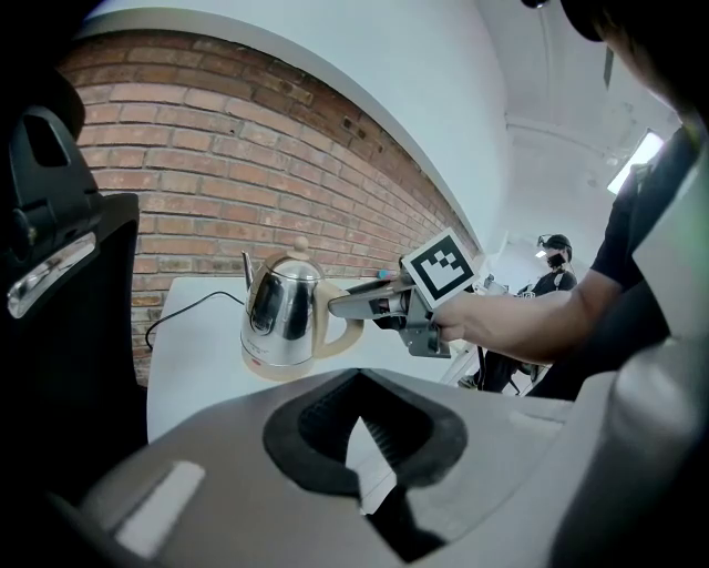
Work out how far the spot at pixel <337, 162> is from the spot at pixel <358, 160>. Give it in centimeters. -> 10.2
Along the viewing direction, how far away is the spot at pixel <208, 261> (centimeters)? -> 42.1
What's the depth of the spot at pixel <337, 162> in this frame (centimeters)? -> 54.1
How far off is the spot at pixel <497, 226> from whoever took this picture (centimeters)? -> 247.7
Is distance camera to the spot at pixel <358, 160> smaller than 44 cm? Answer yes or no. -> No.
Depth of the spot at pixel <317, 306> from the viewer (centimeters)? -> 25.2
